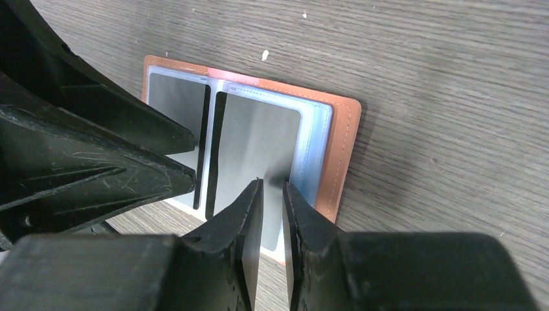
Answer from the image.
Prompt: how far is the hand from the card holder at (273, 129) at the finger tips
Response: 0.03 metres

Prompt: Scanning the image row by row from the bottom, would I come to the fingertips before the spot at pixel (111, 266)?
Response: no

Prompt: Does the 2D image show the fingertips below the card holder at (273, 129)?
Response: yes

